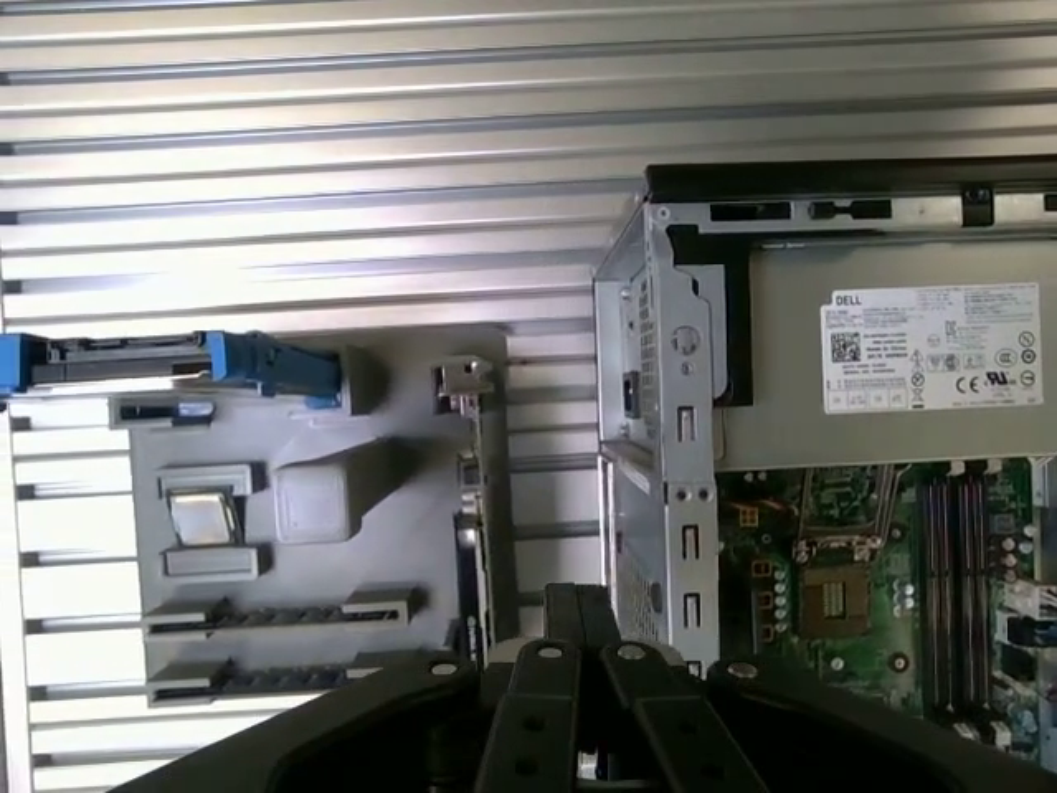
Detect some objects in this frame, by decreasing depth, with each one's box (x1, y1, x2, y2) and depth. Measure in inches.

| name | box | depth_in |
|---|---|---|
| green motherboard | [718, 459, 1039, 758] | 14.6 |
| silver CPU chip | [168, 491, 239, 545] | 14.3 |

